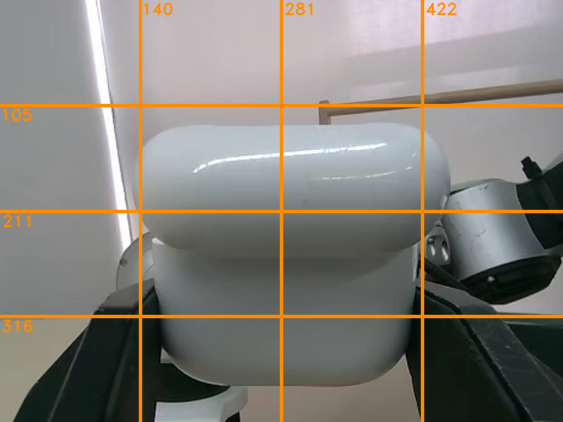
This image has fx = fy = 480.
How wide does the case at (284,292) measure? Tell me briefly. About 4.8 centimetres across.
